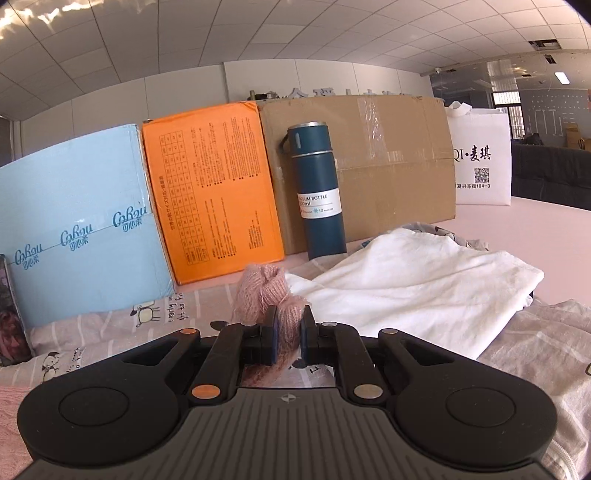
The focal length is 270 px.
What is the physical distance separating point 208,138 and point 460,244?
1.344 ft

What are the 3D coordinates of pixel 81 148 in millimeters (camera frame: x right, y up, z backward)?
(-292, 139, -295)

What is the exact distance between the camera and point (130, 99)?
3.15 m

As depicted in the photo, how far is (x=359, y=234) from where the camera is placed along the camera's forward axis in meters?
0.53

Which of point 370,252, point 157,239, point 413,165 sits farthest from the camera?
point 413,165

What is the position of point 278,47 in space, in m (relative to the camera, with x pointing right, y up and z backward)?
(-0.107, 2.902, -3.271)

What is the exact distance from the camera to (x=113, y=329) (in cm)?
31.0

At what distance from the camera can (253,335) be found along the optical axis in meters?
0.10

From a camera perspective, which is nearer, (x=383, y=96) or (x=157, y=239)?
(x=157, y=239)

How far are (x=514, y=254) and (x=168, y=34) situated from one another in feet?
11.38

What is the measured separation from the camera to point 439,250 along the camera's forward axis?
29.9 cm

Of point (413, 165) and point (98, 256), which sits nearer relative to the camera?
point (98, 256)

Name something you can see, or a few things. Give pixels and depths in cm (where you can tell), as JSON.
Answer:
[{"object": "orange box", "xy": [211, 185], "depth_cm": 43.9}, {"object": "blue vacuum bottle", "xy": [318, 192], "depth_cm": 41.0}, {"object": "white garment", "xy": [414, 288], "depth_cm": 24.1}, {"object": "pink sweater", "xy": [262, 292]}, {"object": "cardboard box", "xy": [388, 155], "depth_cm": 49.6}]

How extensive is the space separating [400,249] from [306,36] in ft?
12.97

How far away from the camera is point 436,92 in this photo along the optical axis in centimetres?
477.6

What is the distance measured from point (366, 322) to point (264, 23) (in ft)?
11.67

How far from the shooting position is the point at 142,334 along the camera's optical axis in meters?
0.26

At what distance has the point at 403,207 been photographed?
0.53 m
